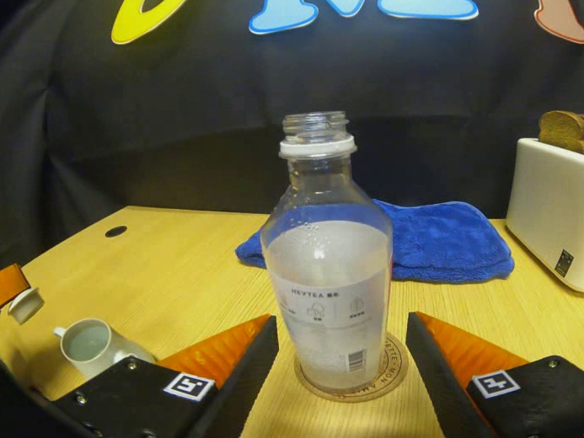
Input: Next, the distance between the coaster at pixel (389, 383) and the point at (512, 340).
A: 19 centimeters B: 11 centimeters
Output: B
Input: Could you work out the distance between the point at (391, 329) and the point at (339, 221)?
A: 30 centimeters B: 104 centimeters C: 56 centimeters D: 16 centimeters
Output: D
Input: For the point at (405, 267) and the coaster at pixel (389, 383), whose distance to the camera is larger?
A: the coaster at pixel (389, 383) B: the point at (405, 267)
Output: B
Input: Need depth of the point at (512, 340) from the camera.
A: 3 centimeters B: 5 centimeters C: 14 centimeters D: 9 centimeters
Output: C
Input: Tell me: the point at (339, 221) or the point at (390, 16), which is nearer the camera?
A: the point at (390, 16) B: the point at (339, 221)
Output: B
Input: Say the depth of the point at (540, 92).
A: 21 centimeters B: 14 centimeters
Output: A
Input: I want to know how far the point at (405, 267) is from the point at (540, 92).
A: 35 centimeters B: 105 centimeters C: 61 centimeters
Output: A
